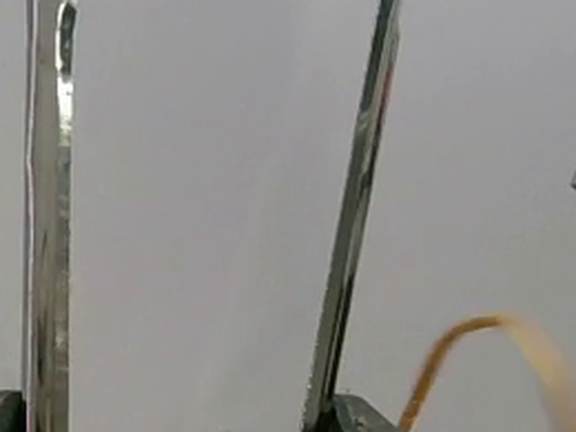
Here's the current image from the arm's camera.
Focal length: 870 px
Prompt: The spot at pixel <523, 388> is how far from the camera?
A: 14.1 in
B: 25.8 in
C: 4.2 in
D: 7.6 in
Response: B: 25.8 in

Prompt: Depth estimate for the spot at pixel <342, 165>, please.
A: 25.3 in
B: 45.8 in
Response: A: 25.3 in

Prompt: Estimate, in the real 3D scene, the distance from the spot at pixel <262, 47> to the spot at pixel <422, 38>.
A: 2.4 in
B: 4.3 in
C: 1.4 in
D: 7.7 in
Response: B: 4.3 in

